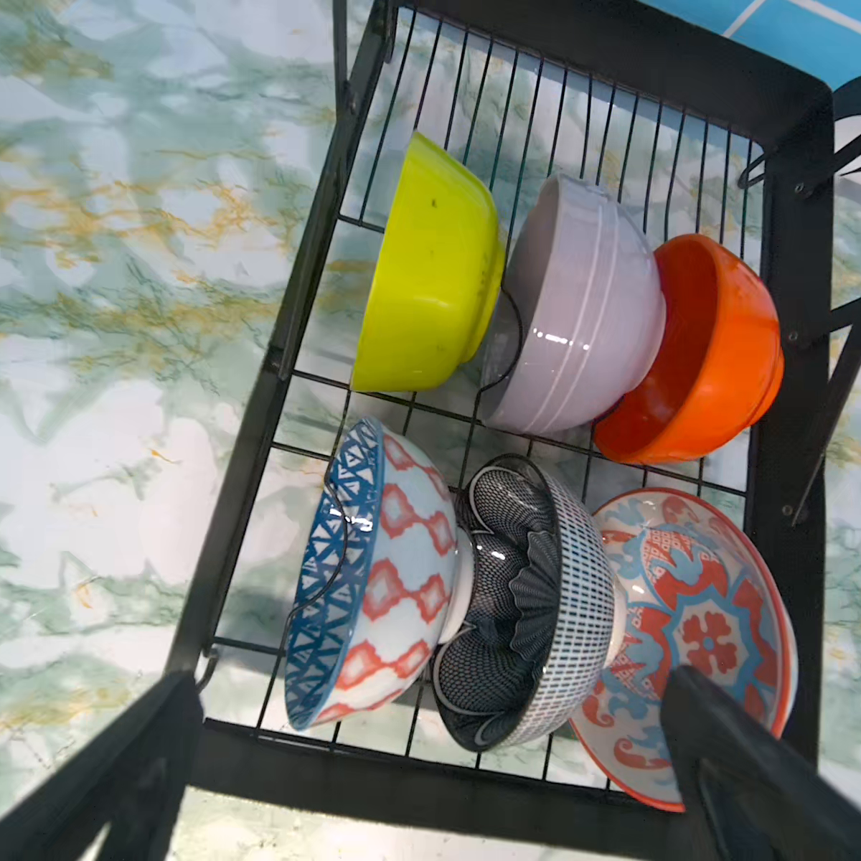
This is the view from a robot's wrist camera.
Along its own axes, the gripper should go toward the orange bowl located at x=708, y=389 by 121 millimeters right and 8 millimeters up.
Measured at the fingertips, my distance to the dish rack located at x=613, y=58 is 373 millimeters.
The along-axis distance from the fingertips to the orange bowl located at x=708, y=389 works out to 127 millimeters.
